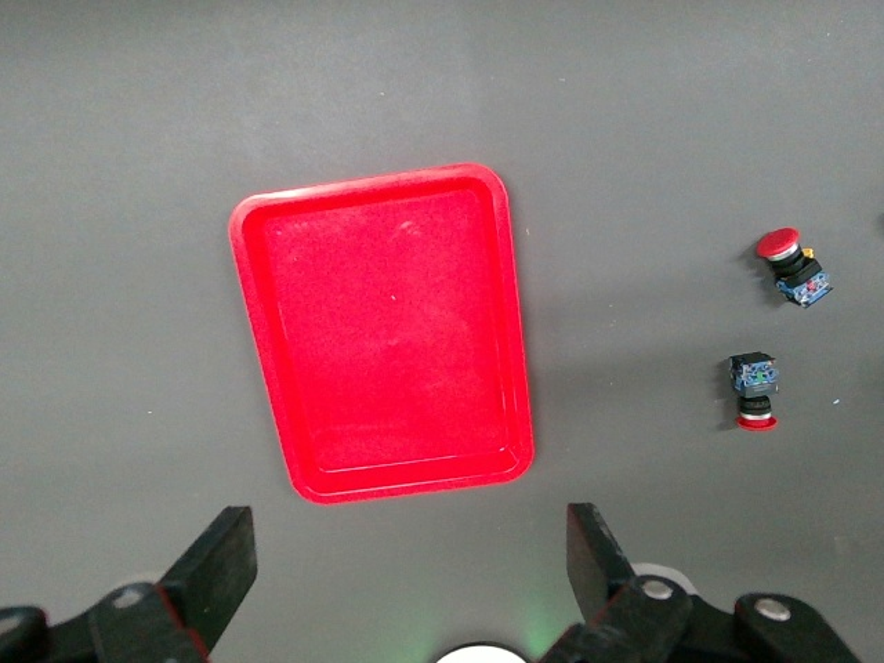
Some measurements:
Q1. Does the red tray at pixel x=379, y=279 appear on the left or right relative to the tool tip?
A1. I'm going with left.

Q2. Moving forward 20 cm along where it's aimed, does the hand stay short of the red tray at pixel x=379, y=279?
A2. yes

